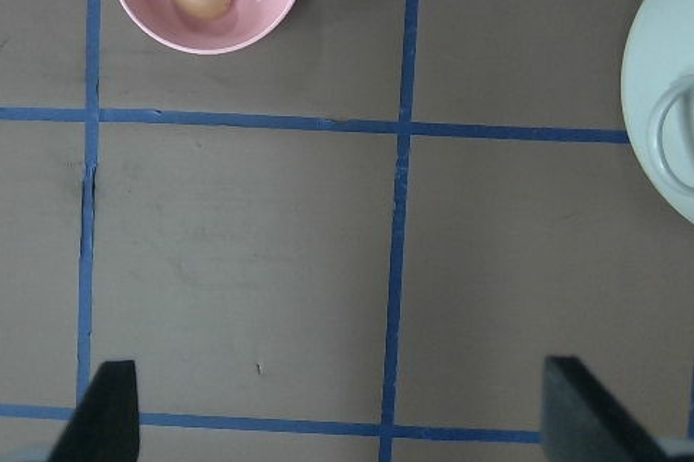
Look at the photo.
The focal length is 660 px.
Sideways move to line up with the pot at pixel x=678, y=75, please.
9.1 inches to the right, approximately.
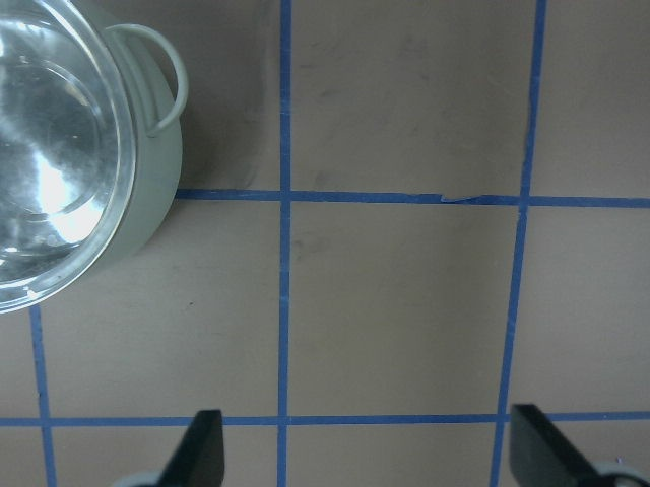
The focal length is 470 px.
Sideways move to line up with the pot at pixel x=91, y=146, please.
8.2 inches to the left, approximately.
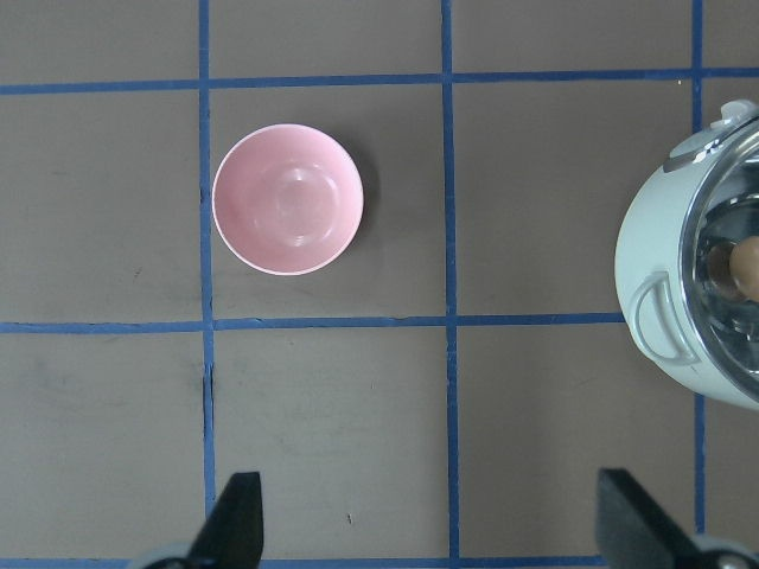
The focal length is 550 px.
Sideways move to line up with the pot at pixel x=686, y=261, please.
8.3 inches to the right, approximately.
